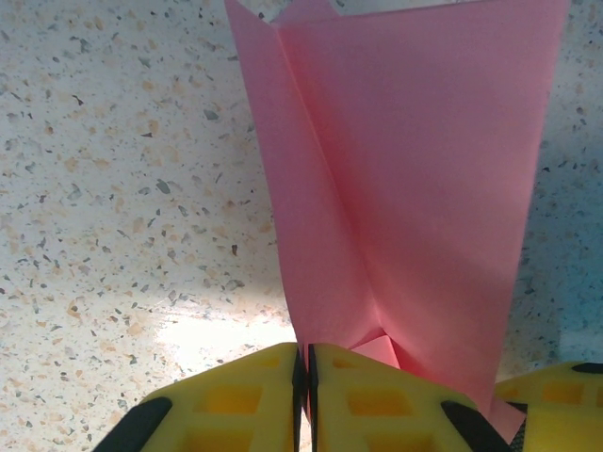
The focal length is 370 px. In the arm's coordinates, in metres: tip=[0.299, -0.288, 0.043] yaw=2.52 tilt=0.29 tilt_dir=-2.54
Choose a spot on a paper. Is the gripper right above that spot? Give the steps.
Paper: at (399, 118)
Going straight down, the gripper lands at: (298, 312)
Gap right in the image ≈ 0.031 m
Gap up in the image ≈ 0.063 m
Image right, in the arm's axes = (cos(yaw), sin(yaw)) = (cos(2.52), sin(2.52)) = (-0.813, 0.582)
Image up, in the arm's axes = (-sin(yaw), cos(yaw)) = (-0.582, -0.813)
Move = gap right × image right + gap up × image up = 0.031 × (-0.813, 0.582) + 0.063 × (-0.582, -0.813) = (-0.062, -0.033) m
Target = tip + move = (0.299, -0.288) + (-0.062, -0.033) = (0.237, -0.321) m
Distance to move = √((-0.062)² + (-0.033)²) = 0.070 m
Lined up (within 0.02 m)? 0.070 ≥ 0.02, so no
